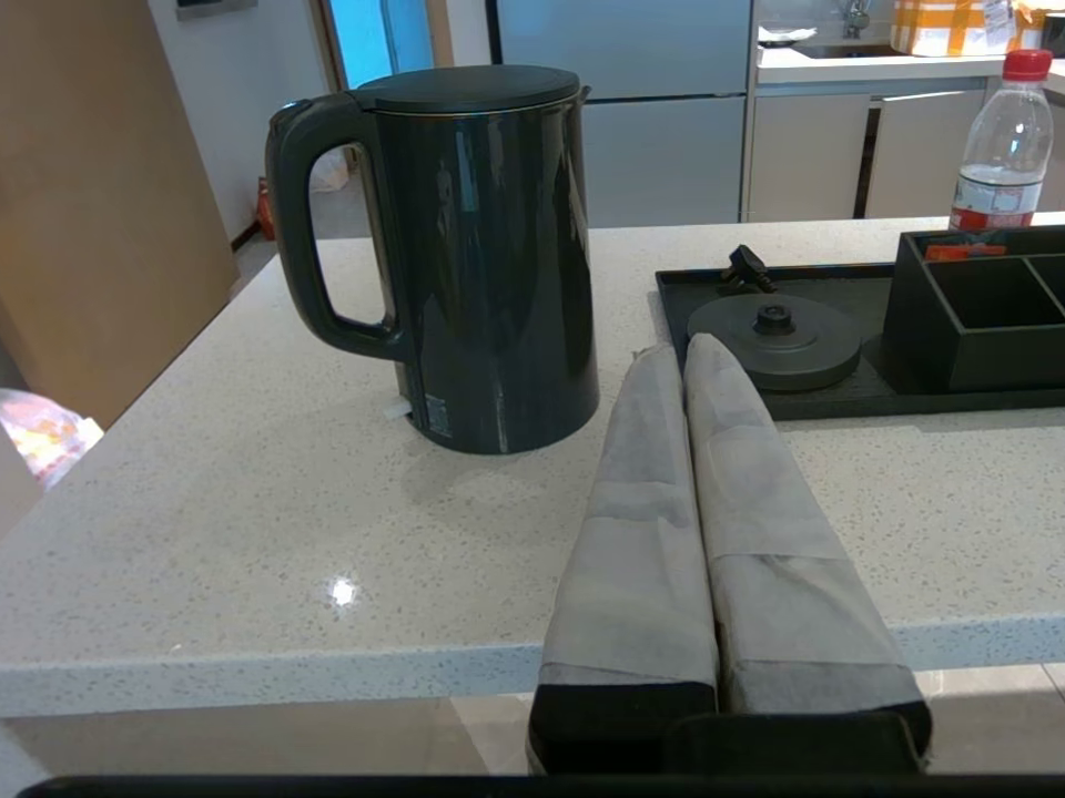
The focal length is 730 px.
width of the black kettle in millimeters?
179 mm
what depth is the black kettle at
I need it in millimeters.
417 mm
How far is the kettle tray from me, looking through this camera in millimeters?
511 mm
